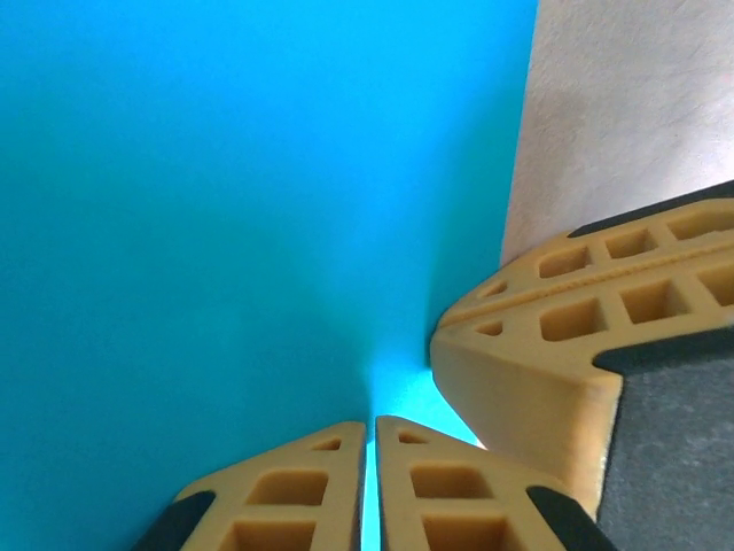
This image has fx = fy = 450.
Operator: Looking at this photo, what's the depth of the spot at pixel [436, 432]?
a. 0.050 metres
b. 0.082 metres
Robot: b.
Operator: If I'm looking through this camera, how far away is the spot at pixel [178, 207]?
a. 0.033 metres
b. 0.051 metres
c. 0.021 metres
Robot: b.
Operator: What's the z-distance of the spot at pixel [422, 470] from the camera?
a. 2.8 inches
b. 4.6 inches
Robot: a.
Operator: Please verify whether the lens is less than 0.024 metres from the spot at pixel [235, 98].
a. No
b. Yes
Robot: a.
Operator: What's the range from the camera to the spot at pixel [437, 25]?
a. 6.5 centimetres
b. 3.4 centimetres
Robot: a.
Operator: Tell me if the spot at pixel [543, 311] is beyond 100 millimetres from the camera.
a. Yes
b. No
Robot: b.
